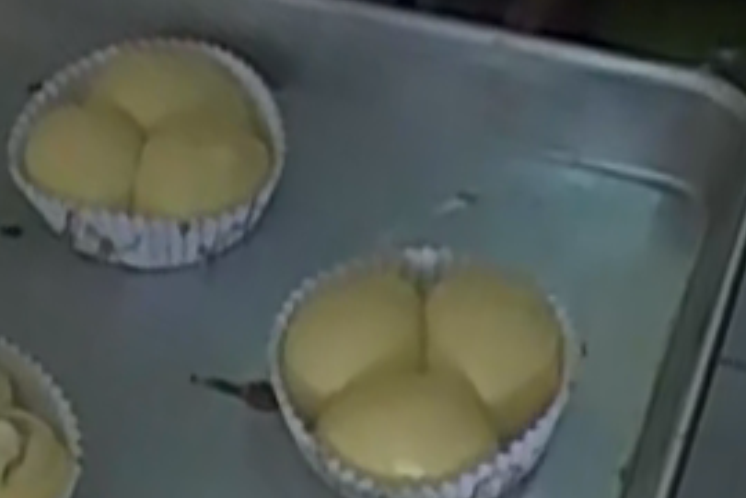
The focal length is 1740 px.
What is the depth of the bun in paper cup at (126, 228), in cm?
66.1
